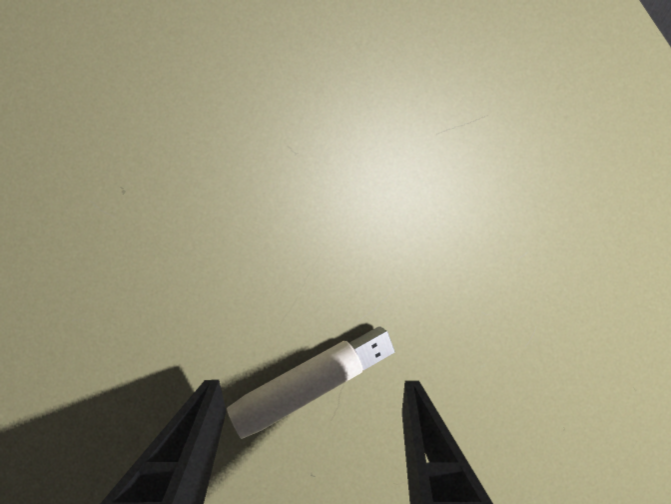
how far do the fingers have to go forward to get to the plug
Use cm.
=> 0.9 cm from the fingertips.
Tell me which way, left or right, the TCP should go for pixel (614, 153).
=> From what I can see, right.
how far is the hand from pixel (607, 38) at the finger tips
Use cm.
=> Looks like 15.8 cm.
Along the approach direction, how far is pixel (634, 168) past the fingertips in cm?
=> 9.0 cm along the approach axis.
